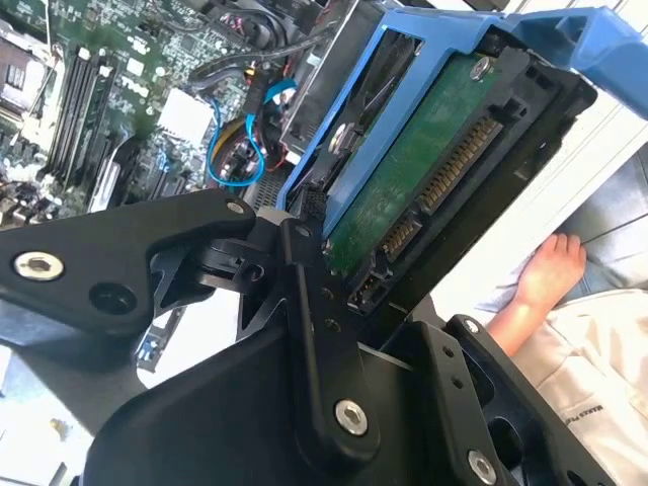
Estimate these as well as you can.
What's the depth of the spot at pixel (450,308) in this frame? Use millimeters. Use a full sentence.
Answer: Relative to the camera, the spot at pixel (450,308) sits at a depth of 576 millimeters.
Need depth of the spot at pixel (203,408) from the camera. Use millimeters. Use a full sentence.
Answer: The z-distance from the camera to the spot at pixel (203,408) is 61 millimeters.
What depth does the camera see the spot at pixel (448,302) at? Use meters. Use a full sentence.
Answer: From where the picture was taken, the spot at pixel (448,302) is about 0.570 meters away.
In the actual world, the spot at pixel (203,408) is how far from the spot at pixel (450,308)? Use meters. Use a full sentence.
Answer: The straight-line distance between the spot at pixel (203,408) and the spot at pixel (450,308) is 0.557 meters.
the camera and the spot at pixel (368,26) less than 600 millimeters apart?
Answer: Yes
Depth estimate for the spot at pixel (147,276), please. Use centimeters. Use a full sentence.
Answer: The camera sees the spot at pixel (147,276) at a depth of 7.3 centimeters.
